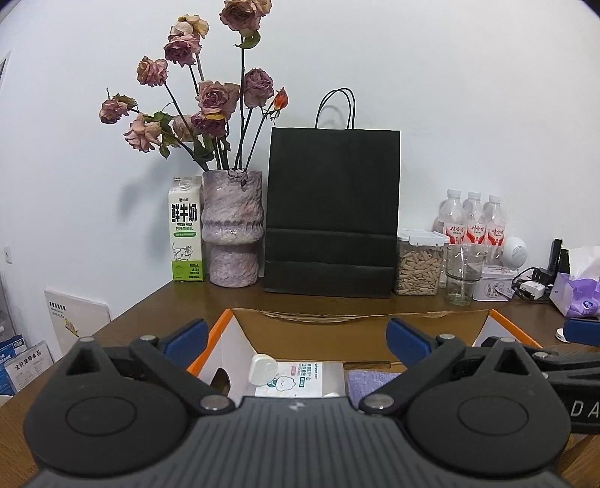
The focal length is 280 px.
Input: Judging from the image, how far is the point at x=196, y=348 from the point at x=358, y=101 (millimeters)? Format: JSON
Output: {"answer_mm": 615}
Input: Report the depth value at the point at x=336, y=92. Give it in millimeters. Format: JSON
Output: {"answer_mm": 561}
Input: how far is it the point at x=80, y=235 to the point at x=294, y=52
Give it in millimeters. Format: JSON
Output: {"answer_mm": 840}
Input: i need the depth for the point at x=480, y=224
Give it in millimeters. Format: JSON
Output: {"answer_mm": 554}
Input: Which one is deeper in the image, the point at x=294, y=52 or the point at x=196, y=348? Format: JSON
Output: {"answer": "point at x=294, y=52"}
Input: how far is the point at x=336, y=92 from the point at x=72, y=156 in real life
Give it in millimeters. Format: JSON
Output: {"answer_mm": 842}
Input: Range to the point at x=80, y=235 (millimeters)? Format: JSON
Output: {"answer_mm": 719}
